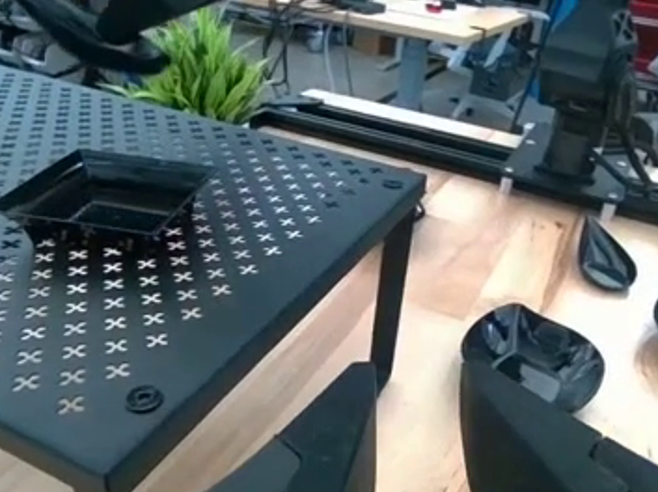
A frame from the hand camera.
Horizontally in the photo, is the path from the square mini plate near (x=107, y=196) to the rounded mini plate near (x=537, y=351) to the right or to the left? right
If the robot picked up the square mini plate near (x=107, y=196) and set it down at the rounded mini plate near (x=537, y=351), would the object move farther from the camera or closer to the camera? farther
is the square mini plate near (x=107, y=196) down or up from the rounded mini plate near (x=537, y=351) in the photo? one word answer up
